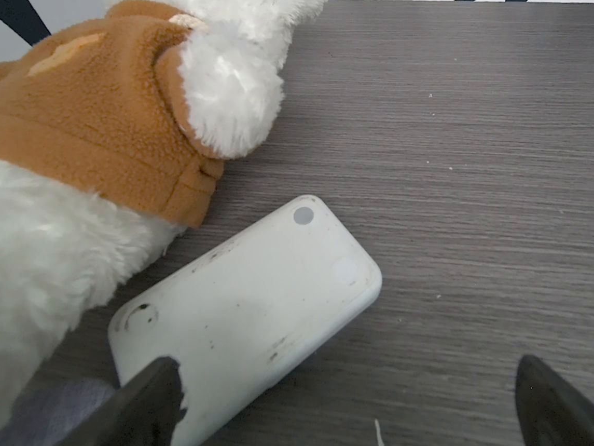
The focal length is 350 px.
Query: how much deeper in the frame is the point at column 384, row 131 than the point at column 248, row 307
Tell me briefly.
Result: Close to 3 inches.
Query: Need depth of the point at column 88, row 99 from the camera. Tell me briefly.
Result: Roughly 6 inches from the viewpoint.
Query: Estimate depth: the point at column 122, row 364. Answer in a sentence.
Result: The depth is 6 inches.
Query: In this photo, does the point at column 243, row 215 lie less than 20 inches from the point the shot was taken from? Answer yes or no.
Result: Yes.
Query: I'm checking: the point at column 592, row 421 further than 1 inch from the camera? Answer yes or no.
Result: Yes.
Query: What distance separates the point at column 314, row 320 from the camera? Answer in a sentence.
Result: The camera is 6 inches from the point at column 314, row 320.
